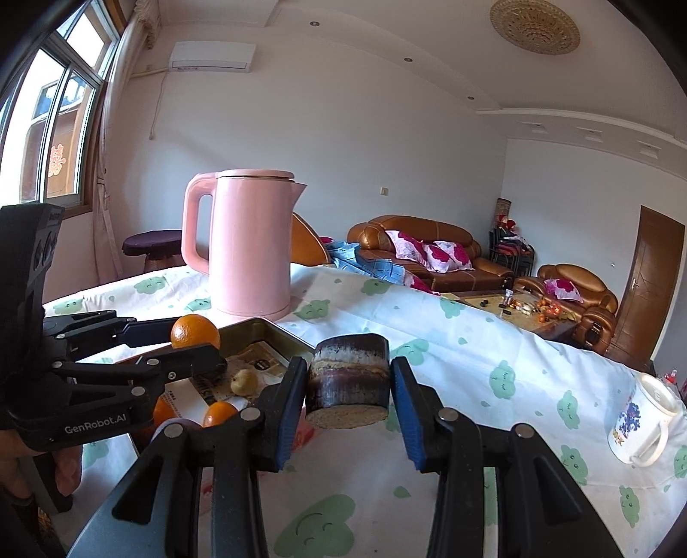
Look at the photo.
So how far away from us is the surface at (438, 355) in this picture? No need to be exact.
Approx. 36 cm.
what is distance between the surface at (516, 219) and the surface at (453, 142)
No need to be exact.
Approx. 174 cm.
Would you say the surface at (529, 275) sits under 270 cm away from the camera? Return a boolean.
False
